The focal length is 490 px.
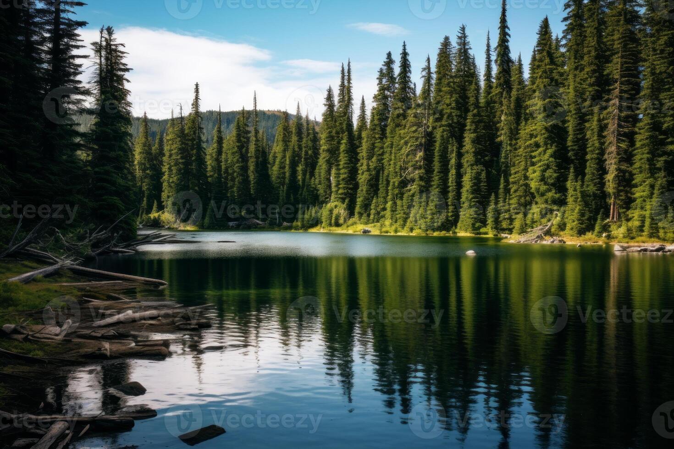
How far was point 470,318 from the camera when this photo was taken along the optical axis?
22.8 metres

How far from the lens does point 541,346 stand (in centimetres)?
1803

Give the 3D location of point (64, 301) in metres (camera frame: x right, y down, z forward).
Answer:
(-12.12, 3.42, 21.95)

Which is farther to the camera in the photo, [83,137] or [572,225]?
[572,225]

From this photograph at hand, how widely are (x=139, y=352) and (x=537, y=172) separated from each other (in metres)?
74.5

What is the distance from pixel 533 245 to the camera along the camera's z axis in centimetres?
6775

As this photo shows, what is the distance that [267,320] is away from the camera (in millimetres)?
22391

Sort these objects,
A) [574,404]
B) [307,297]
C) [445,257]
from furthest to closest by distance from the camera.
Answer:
1. [445,257]
2. [307,297]
3. [574,404]

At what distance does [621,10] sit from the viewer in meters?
68.4

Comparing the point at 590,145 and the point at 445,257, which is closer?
the point at 445,257

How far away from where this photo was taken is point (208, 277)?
36750 millimetres

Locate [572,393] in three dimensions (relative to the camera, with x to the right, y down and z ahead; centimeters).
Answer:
(629, 452, 1314)

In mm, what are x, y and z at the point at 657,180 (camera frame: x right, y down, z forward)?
(41314, -5708, 63562)

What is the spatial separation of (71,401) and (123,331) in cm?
689

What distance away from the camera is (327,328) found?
69.4ft

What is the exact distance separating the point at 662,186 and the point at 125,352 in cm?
6771

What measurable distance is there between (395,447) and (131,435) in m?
5.54

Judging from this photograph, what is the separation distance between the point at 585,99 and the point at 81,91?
233ft

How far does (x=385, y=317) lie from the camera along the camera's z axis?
2305 centimetres

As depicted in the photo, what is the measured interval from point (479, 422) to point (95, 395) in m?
9.40

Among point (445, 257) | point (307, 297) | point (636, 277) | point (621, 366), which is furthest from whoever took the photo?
point (445, 257)

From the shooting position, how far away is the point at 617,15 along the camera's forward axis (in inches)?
2721

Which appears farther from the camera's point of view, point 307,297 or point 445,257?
point 445,257
